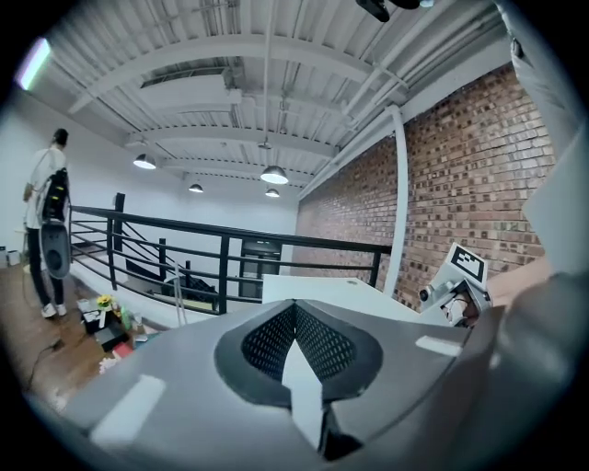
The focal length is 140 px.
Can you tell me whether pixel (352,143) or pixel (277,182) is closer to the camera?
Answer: pixel (352,143)
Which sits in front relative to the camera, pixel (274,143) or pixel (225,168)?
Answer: pixel (274,143)
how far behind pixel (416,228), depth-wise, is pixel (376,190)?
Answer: 0.58 meters
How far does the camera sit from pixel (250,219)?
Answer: 5.45 meters
